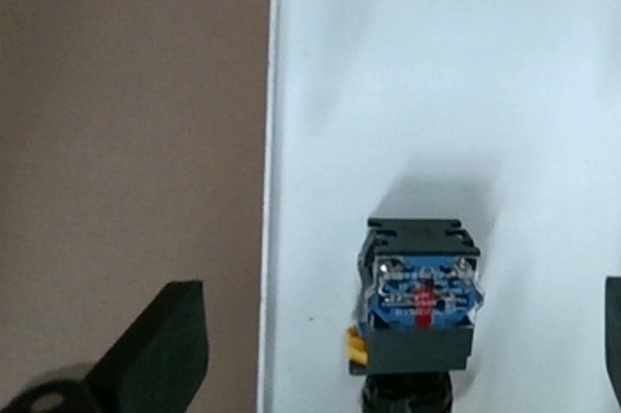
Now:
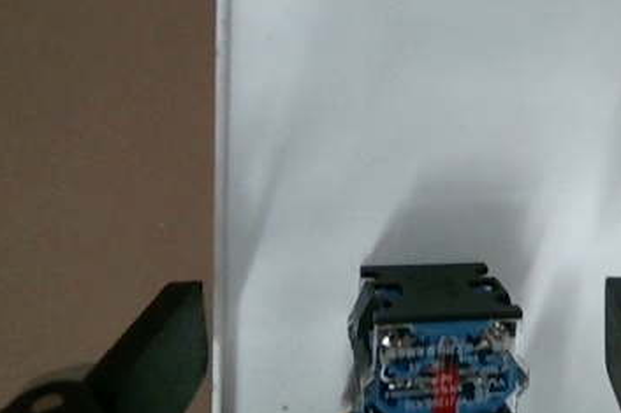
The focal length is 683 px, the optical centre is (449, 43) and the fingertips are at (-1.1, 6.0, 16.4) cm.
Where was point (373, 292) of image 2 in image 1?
[376, 236]
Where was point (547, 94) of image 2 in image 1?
[511, 97]
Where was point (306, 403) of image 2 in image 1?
[327, 316]
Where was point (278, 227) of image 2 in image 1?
[311, 188]
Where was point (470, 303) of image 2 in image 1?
[444, 244]
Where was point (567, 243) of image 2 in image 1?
[523, 206]
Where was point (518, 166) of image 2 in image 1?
[487, 149]
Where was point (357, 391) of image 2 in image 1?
[363, 304]
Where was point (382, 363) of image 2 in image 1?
[380, 283]
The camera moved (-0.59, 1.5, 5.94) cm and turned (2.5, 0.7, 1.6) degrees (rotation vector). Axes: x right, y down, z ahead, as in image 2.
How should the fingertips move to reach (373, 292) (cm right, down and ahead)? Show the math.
Match in image 1: (376, 236)
Lens distortion: small
Corrected for the turn = (376, 236) rotated by (-2.5, -0.7, -1.6) degrees = (372, 271)
Parallax in y = 271 - 292 = -21 px
Pixels from centre = 271 - 43 = 228 px
Depth = (focal length · move down - pixels from centre · move ahead) / parallax = (683 · 1.5 - 228 · 5.94) / (-21) = (1024.5 - 1354.32) / (-21) = -329.82 / (-21) = 15.7 cm
Right of the camera = (x - centre x) · depth / focal length = (373 - 449) · 15.7 / 683 = -1.7 cm
Down from the camera = (y - centre y) · depth / focal length = (292 - 43) · 15.7 / 683 = 5.7 cm
Offset = (right, down, depth) - fingertips = (-1.7, 5.7, 15.7) - (-1.1, 6.0, 16.4) = (-0.6, -0.3, -0.7) cm
Between the fingers? yes
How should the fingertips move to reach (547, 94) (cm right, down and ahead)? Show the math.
Match in image 1: (511, 97)
Lens distortion: small
Corrected for the turn = (511, 97) rotated by (-2.5, -0.7, -1.6) degrees = (505, 125)
Parallax in x = 505 - 547 = -42 px
Pixels from centre = 505 - 449 = 56 px
Depth = (focal length · move right - pixels from centre · move ahead) / parallax = (683 · (-0.59) - 56 · 5.94) / (-42) = (-402.97 - 332.64) / (-42) = -735.61 / (-42) = 17.5 cm
Right of the camera = (x - centre x) · depth / focal length = (547 - 449) · 17.5 / 683 = 2.5 cm
Down from the camera = (y - centre y) · depth / focal length = (94 - 43) · 17.5 / 683 = 1.3 cm
Offset = (right, down, depth) - fingertips = (2.5, 1.3, 17.5) - (-1.1, 6.0, 16.4) = (3.6, -4.7, 1.1) cm
Between the fingers? no
